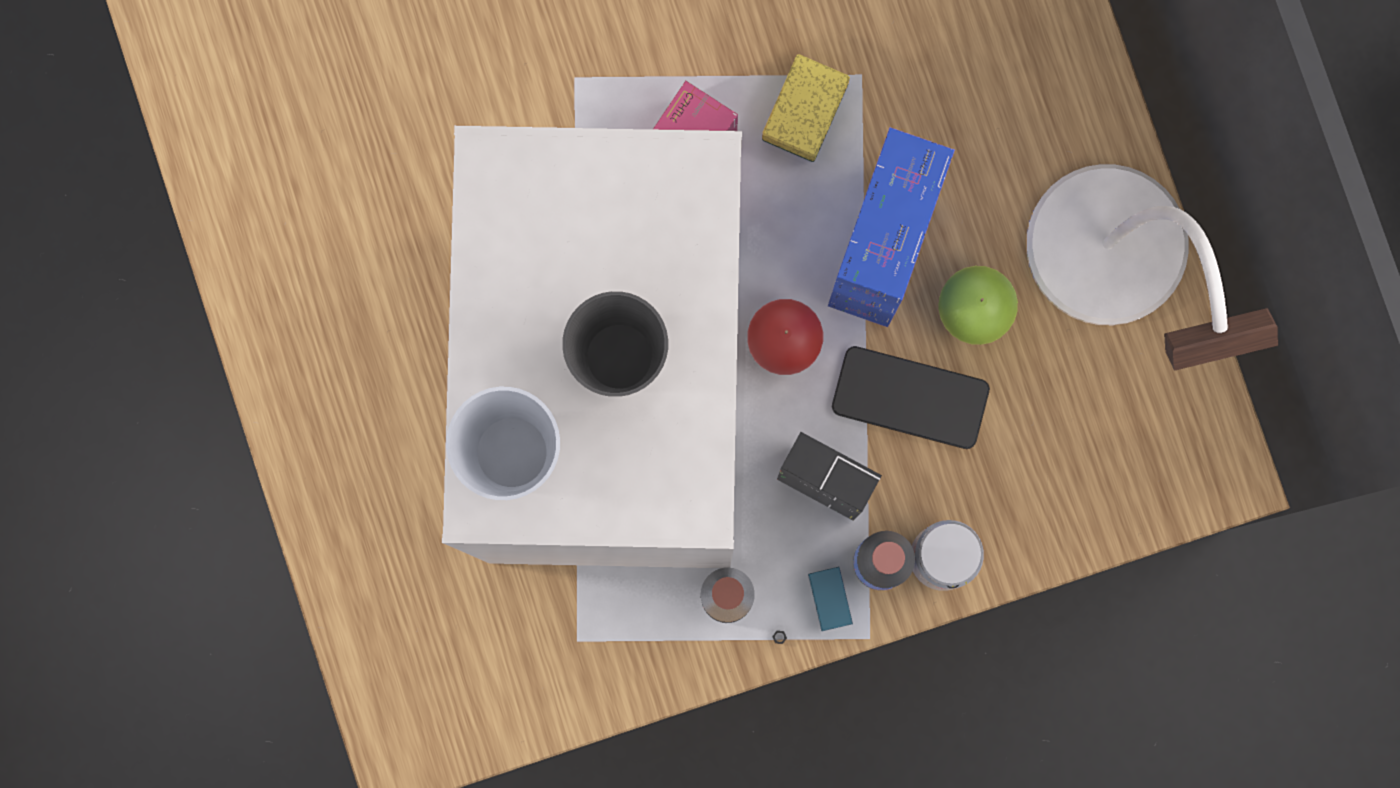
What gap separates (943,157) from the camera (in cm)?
257.8

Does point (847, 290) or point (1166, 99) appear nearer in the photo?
point (847, 290)

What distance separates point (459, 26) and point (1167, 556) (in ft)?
4.060

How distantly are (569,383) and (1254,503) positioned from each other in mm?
815

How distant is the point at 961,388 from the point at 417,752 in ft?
2.113

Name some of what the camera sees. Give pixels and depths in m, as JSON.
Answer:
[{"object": "sponge", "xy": [805, 108], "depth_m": 2.765}, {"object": "block", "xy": [830, 599], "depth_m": 2.729}]

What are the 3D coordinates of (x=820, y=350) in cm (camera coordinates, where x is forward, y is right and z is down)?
(273.5, 11.8, -4.3)

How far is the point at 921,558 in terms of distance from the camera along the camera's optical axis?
265.8cm

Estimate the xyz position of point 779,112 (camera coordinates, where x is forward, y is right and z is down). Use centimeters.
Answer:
(276.4, 7.9, -27.8)

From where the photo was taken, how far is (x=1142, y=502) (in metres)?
2.761

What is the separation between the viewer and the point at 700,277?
2297mm

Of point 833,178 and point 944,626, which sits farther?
point 944,626

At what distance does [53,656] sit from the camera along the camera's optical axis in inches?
138.55

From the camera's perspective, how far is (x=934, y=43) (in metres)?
2.806

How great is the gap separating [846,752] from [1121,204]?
3.274 ft

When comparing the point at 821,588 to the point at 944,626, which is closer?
the point at 821,588

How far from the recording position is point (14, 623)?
3523 millimetres

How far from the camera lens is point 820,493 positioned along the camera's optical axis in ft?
8.669
